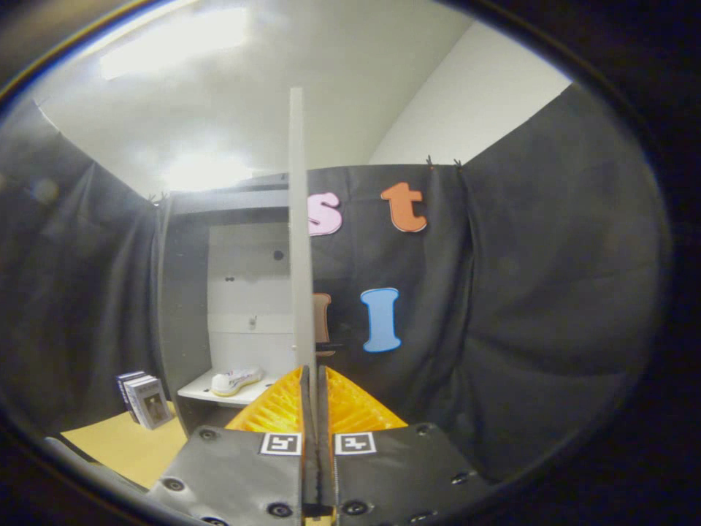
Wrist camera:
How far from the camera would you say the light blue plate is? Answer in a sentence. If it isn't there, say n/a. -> n/a
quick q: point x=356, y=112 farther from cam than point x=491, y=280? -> yes
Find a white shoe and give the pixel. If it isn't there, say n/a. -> x=236, y=380
